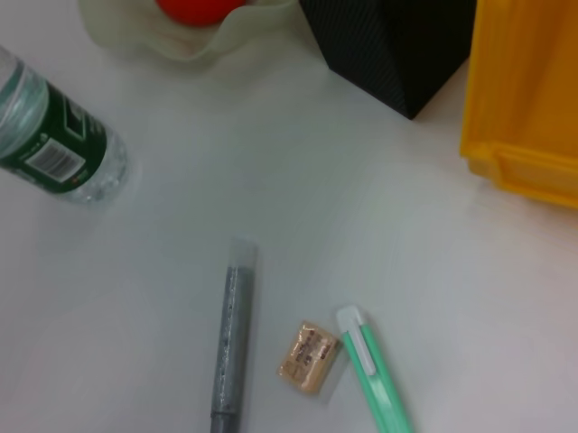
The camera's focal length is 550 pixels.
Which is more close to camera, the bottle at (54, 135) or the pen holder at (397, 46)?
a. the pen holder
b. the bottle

a.

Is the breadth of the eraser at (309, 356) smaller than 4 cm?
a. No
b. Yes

b.

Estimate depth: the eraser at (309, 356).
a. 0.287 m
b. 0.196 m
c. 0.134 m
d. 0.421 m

a.

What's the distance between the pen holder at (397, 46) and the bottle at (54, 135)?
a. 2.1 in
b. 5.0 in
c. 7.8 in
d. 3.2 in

c.

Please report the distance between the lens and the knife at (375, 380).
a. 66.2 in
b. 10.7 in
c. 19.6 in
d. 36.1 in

b.

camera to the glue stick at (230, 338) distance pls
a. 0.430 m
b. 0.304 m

b.

